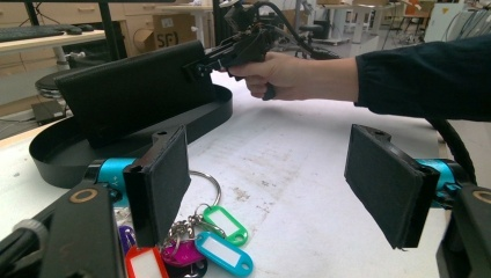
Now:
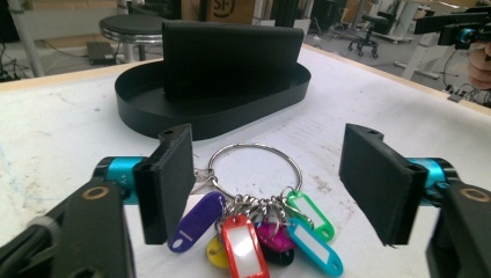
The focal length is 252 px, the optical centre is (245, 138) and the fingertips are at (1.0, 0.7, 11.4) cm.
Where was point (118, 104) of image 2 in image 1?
[37, 165]
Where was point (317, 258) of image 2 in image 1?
[225, 264]
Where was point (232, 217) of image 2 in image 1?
[136, 246]
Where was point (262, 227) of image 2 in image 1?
[168, 248]
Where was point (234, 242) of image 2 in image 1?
[138, 269]
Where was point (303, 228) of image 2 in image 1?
[214, 239]
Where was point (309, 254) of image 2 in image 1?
[217, 261]
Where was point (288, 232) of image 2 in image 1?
[196, 246]
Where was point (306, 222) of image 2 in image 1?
[218, 233]
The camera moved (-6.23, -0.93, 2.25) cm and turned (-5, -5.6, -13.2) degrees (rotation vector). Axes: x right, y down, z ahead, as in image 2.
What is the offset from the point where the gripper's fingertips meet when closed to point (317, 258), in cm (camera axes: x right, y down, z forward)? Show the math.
In image 1: (225, 264)
Lens distortion: small
Without the rotation = (225, 264) rotated by (5, 5.6, 13.2) degrees = (225, 232)
Shift in x = 225 - 317 = -92 px
Pixels from centre = 225 - 245 = -20 px
Depth = (focal length · move right - pixels from centre · move ahead) / shift = (252 · (-6.23) - (-20) · 2.25) / (-92) = (-1569.96 - (-45)) / (-92) = -1524.96 / (-92) = 16.6 cm
Right of the camera = (x - centre x) · depth / focal length = (317 - 245) · 16.6 / 252 = 4.7 cm
Down from the camera = (y - centre y) · depth / focal length = (258 - 138) · 16.6 / 252 = 7.9 cm
From the fingertips = (right, down, depth) - fingertips = (4.7, 7.9, 16.6) - (1.0, 0.7, 11.4) = (3.7, 7.2, 5.2) cm
Would the fingertips close on that exact spot? no
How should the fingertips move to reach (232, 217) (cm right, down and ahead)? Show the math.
In image 1: (136, 246)
Lens distortion: small
Without the rotation = (136, 246) rotated by (5, 5.6, 13.2) degrees = (149, 195)
Shift in x = 149 - 232 = -83 px
Pixels from centre = 149 - 245 = -96 px
Depth = (focal length · move right - pixels from centre · move ahead) / shift = (252 · (-6.23) - (-96) · 2.25) / (-83) = (-1569.96 - (-216)) / (-83) = -1353.96 / (-83) = 16.3 cm
Right of the camera = (x - centre x) · depth / focal length = (232 - 245) · 16.3 / 252 = -0.8 cm
Down from the camera = (y - centre y) · depth / focal length = (217 - 138) · 16.3 / 252 = 5.1 cm
From the fingertips = (right, down, depth) - fingertips = (-0.8, 5.1, 16.3) - (1.0, 0.7, 11.4) = (-1.8, 4.4, 4.9) cm
Would the fingertips close on that exact spot? no
